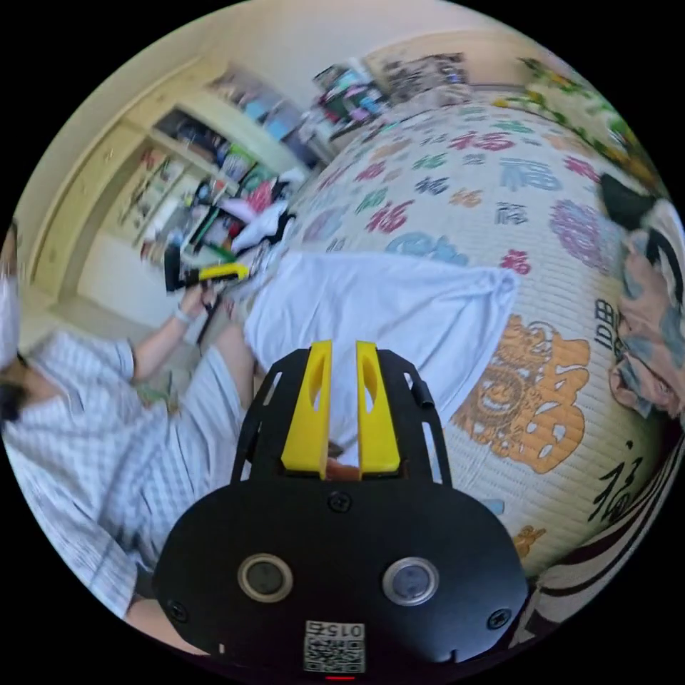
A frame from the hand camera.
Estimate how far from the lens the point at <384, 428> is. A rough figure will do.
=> 7 cm
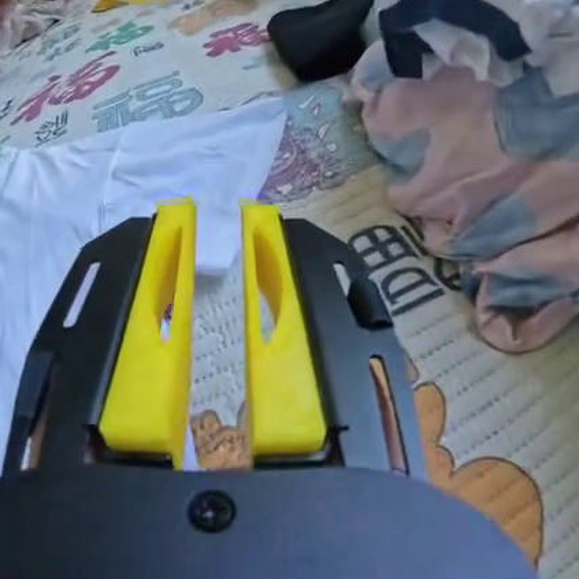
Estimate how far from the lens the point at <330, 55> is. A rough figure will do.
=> 33 cm
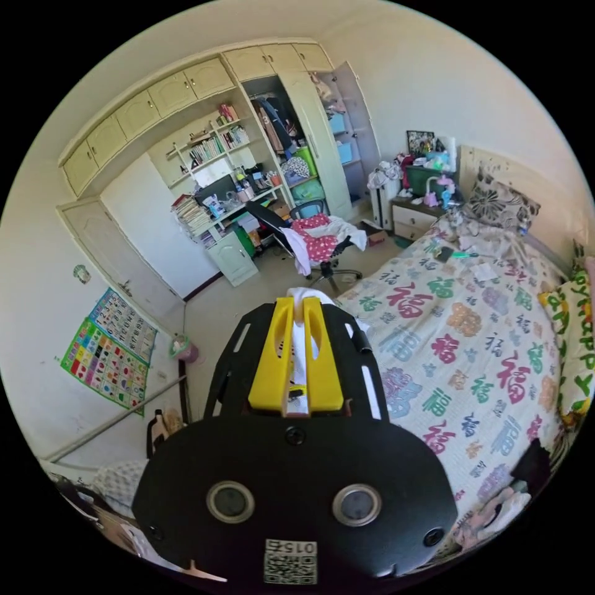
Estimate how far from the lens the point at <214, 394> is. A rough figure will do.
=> 6 cm
